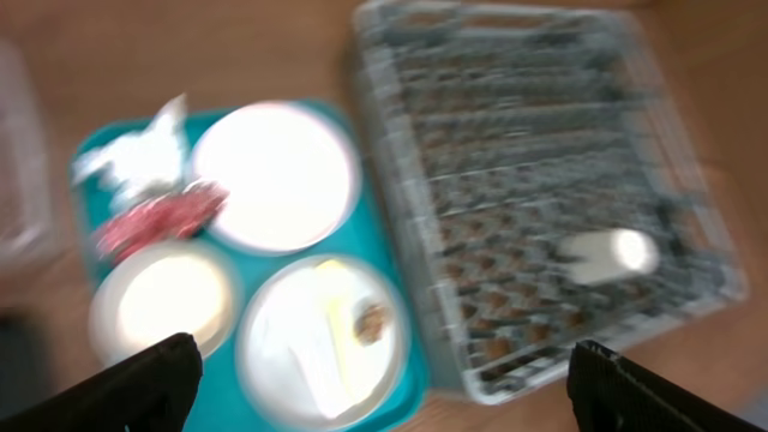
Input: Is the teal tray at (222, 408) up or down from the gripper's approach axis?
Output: down
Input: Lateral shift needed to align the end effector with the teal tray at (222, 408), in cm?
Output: 16.6 cm left
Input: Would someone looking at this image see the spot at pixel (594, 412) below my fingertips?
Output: yes
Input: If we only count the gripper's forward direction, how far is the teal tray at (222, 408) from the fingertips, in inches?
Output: about 7.8 in
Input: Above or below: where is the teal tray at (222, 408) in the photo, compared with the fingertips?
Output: below
